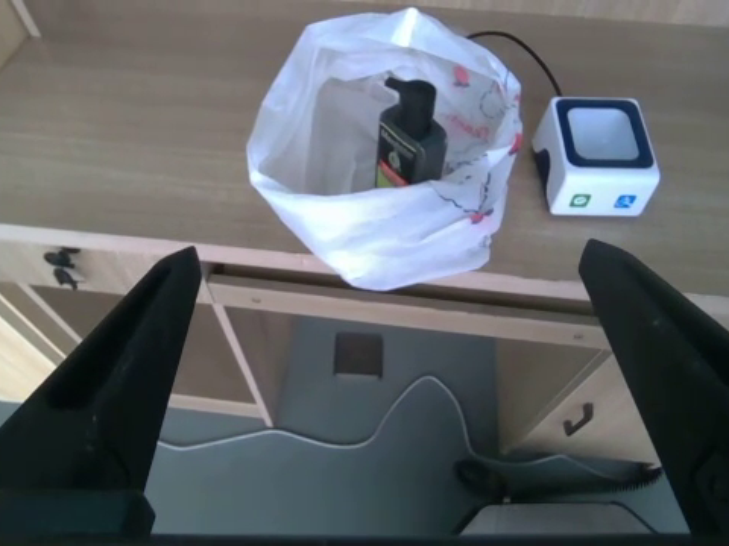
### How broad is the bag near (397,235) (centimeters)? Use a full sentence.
The width across the bag near (397,235) works out to 26.1 centimeters.

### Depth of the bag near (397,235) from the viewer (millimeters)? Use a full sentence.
The bag near (397,235) sits 419 millimeters from the camera.

